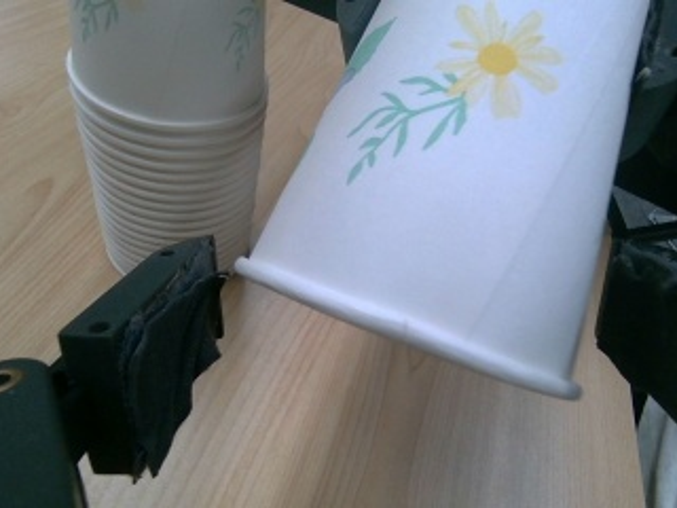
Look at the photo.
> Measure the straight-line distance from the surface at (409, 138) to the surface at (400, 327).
~3.1 centimetres
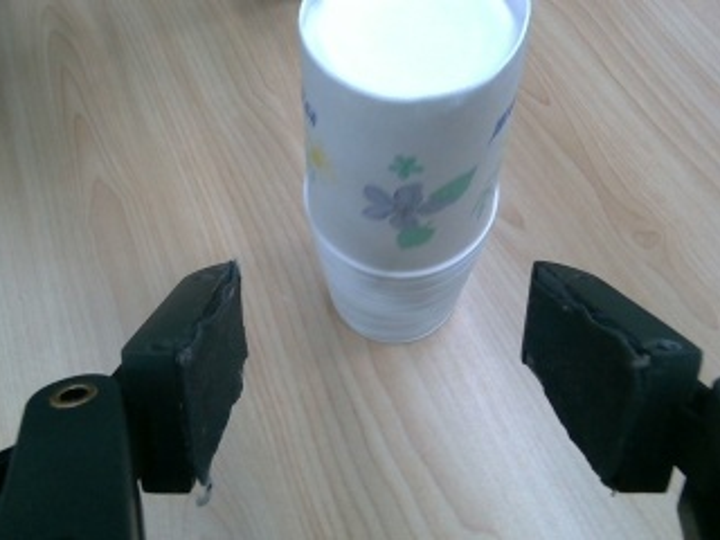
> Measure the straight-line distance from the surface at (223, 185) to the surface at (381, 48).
~21.1 centimetres
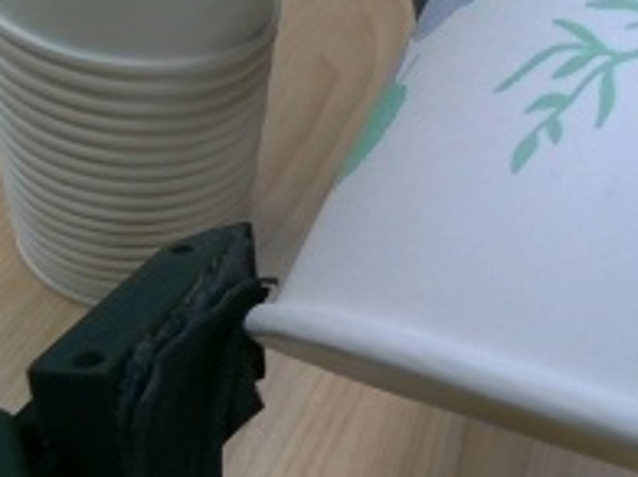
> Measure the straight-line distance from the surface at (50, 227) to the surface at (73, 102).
~5.1 centimetres
